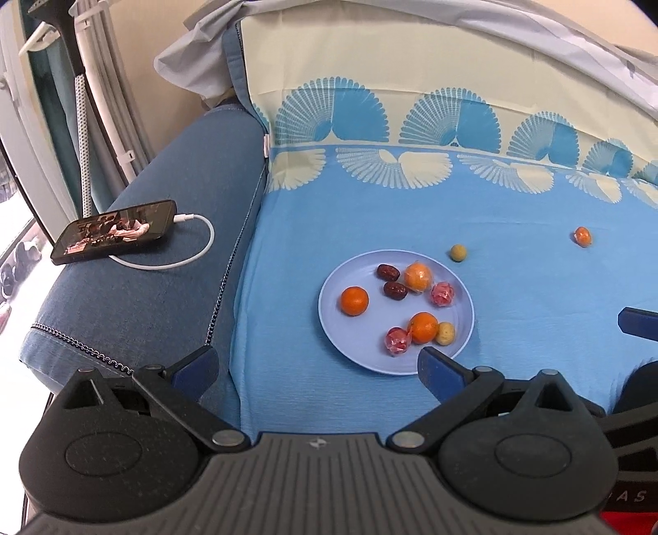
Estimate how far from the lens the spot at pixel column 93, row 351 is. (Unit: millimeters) 197
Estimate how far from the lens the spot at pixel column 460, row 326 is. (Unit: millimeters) 347
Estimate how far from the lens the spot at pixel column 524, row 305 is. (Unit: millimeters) 365
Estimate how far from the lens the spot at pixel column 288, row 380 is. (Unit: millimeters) 328
